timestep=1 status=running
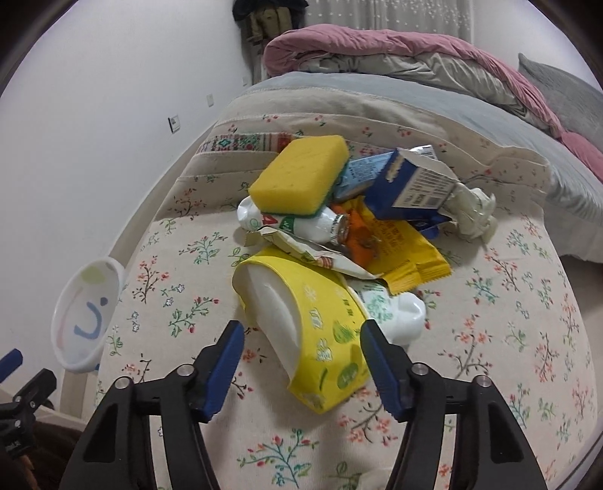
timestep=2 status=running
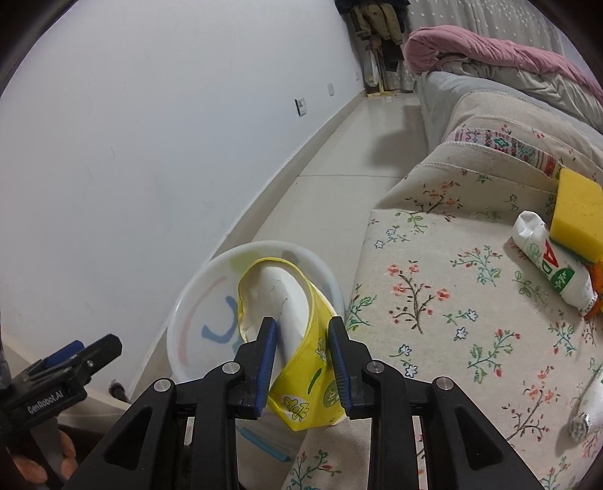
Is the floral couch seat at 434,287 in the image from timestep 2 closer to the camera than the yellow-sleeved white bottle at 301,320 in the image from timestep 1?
No.
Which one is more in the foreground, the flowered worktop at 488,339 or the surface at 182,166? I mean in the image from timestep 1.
The flowered worktop at 488,339.
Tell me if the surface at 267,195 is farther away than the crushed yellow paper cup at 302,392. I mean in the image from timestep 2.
Yes.
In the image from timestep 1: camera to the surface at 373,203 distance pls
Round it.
17cm.
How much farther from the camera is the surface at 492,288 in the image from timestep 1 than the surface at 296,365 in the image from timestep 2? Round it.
9cm.
